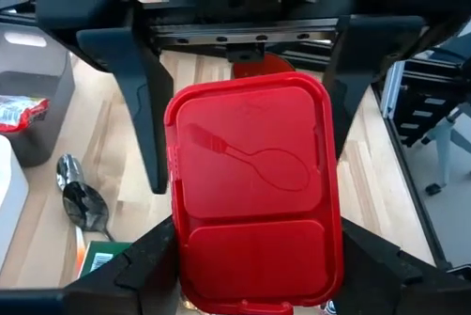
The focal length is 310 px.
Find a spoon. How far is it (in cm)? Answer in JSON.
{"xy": [84, 205], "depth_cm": 36.9}
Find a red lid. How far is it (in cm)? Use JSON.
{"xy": [251, 158], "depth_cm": 8.3}
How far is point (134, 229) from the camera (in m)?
0.387
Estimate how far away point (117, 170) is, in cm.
42.9
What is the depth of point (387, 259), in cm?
7.0
